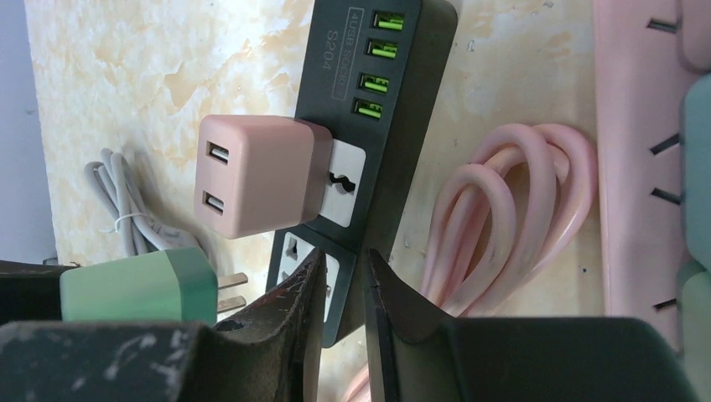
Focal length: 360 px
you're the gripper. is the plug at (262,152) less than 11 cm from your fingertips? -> yes
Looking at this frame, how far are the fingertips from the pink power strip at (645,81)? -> The gap is 10.9 cm.
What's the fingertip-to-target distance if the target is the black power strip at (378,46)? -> It measures 8.1 cm.
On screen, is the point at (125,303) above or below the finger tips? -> In the photo, the point at (125,303) is below the finger tips.
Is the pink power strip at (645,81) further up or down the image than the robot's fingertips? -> The pink power strip at (645,81) is further up in the image.
